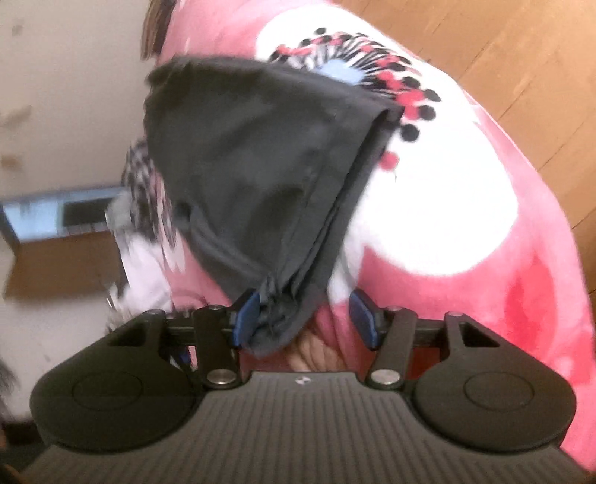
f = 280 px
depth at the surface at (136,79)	1.34 m.
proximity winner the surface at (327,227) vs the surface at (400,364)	The surface at (400,364).
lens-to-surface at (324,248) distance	0.17 m.
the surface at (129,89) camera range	1.38 m.
